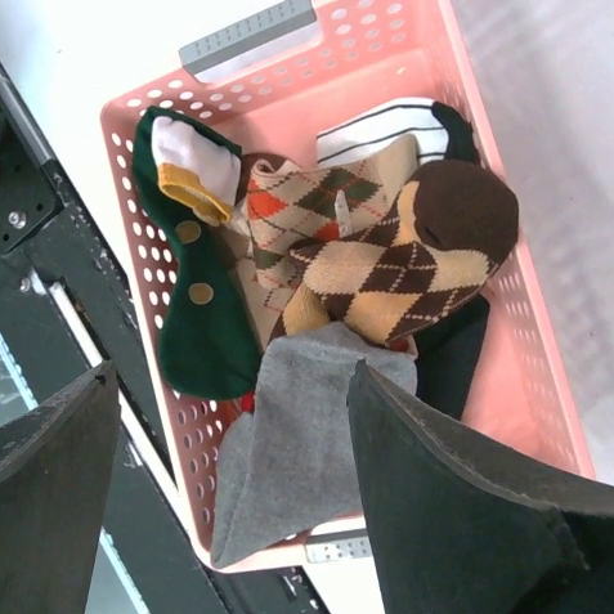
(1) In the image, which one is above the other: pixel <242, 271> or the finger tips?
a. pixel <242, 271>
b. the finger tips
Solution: a
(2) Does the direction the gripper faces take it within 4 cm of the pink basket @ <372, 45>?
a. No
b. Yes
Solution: a
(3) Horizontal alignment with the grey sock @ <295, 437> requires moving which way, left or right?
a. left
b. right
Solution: b
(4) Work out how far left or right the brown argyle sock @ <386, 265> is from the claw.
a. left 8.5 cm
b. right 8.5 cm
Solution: b
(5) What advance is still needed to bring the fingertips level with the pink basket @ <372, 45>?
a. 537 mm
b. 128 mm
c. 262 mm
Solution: c
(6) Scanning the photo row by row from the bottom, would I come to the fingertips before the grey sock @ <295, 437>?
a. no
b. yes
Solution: a
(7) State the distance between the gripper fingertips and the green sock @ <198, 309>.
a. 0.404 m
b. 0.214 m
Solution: b
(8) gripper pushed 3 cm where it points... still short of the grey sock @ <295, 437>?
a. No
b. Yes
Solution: b
